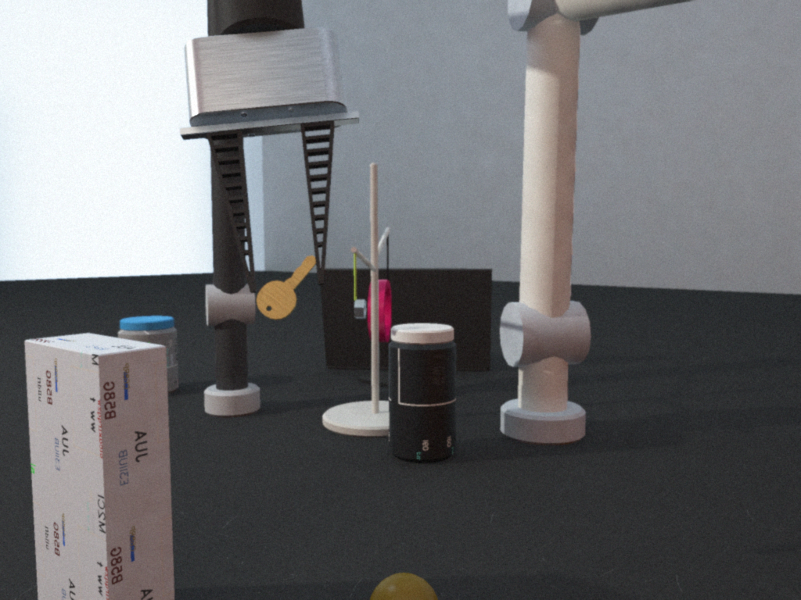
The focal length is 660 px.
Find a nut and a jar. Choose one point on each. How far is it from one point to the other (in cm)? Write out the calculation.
Nut: at (360, 308), depth ≈ 71.0 cm
Jar: at (422, 392), depth ≈ 71.0 cm
Offset in the image plane ≈ 11.2 cm
Depth offset = 71.0 - 71.0 = 0.0 cm
Total distance = √(offset in the image plane² + depth offset²) = √(11.2² + 0.0²) = 11.2 cm
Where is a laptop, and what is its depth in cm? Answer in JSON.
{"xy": [411, 304], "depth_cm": 120.6}
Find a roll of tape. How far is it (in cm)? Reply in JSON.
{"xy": [388, 311], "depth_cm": 106.1}
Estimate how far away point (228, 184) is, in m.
0.48
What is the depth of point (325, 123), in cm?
49.5
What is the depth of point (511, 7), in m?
0.79
